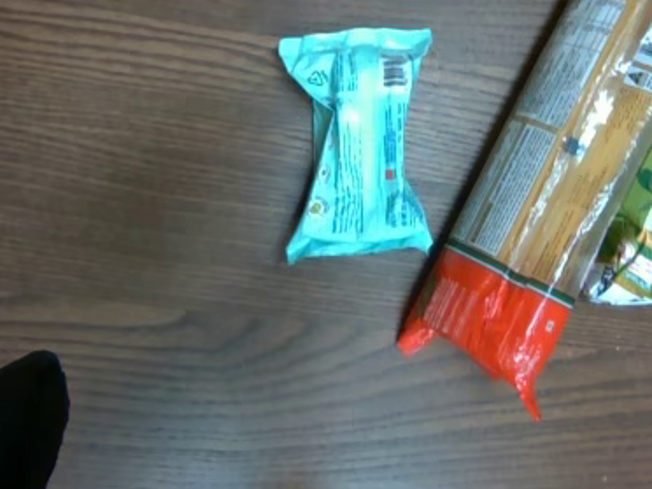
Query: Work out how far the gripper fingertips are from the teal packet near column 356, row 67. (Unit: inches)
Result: about 9.0 in
